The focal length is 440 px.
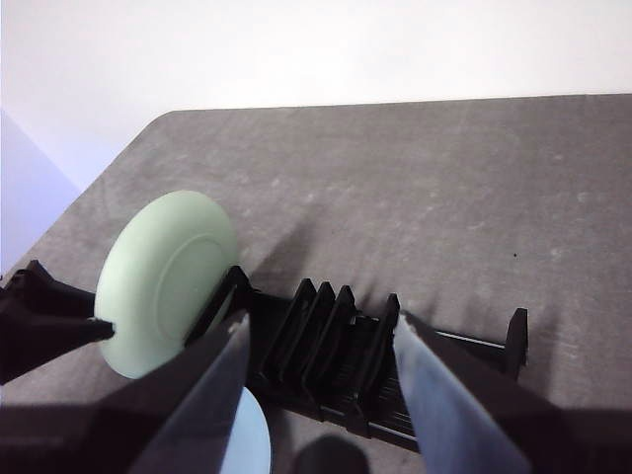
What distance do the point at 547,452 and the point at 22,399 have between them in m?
0.67

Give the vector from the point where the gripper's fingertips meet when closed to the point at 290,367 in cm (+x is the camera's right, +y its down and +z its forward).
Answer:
(-2.9, 9.3, 26.5)

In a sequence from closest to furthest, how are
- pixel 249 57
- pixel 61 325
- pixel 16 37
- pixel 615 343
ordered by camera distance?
pixel 61 325 → pixel 615 343 → pixel 249 57 → pixel 16 37

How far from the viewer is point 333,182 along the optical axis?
66.8 cm

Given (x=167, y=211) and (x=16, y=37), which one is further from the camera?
(x=16, y=37)

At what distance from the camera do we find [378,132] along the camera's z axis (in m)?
0.71

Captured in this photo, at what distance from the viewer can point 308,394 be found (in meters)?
0.40

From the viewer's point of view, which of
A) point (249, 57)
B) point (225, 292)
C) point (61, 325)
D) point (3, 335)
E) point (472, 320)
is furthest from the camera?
point (249, 57)

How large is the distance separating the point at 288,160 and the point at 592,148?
43.3 cm

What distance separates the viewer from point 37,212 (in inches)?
52.71

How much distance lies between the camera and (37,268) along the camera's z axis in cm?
39.9

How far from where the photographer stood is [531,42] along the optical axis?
1.966 ft

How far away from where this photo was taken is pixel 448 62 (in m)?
0.67

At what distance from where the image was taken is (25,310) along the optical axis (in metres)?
0.35

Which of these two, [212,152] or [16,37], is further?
[16,37]

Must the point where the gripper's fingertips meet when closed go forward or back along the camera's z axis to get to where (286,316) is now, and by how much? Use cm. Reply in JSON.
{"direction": "forward", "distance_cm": 29.6}

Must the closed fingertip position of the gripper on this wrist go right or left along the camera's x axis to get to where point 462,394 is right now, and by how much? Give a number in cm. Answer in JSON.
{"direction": "right", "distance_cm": 2.7}

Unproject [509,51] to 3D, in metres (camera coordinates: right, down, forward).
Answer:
(0.257, -0.255, 0.620)

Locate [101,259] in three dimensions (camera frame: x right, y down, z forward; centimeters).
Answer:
(-35.7, 3.8, 71.7)

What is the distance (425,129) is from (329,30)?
0.22 metres

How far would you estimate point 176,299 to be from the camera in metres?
0.43

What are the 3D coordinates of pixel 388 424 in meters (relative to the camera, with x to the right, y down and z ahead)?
(0.058, 0.168, 0.398)

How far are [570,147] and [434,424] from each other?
56.5 centimetres

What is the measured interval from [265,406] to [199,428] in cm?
40.0

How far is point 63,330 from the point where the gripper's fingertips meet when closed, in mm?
307

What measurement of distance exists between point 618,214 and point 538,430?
507 millimetres
